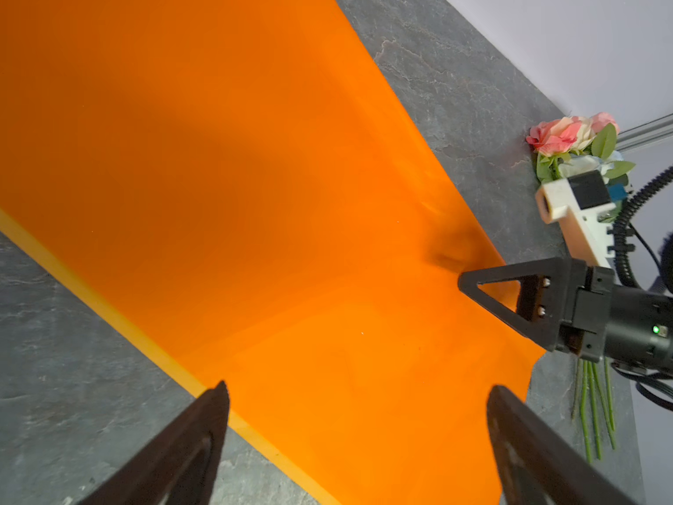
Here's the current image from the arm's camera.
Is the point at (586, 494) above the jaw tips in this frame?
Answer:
no
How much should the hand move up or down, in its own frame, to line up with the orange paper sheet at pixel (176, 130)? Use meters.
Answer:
0.059 up
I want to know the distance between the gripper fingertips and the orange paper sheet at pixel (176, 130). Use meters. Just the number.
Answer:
0.191
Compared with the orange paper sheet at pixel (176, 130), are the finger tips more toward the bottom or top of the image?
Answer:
bottom
